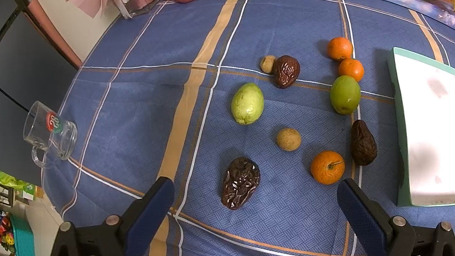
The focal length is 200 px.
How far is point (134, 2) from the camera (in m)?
0.368
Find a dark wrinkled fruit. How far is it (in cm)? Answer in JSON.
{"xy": [240, 182], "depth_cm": 18.9}
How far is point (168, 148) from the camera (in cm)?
23.9
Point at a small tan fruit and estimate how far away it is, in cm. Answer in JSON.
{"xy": [288, 139], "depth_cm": 20.7}
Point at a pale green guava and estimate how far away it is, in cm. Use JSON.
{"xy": [247, 103], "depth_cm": 21.7}
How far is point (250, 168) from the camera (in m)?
0.192
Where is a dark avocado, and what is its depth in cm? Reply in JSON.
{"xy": [363, 143], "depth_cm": 18.4}
